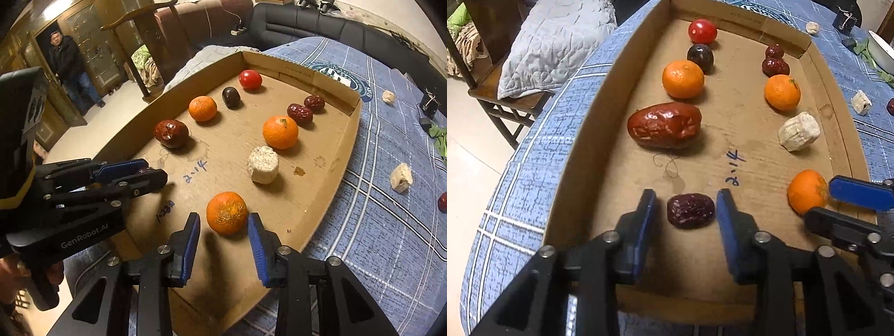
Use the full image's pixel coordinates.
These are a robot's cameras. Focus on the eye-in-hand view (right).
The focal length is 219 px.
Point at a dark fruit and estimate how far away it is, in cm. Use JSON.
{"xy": [700, 57], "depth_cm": 18.3}
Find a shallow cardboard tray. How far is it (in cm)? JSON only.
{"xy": [745, 142], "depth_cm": 16.1}
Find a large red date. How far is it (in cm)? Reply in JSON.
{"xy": [664, 125], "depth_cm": 12.9}
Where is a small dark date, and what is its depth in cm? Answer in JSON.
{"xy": [690, 210], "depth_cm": 11.3}
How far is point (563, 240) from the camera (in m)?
0.09
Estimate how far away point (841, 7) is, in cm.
92.0
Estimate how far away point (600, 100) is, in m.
0.12
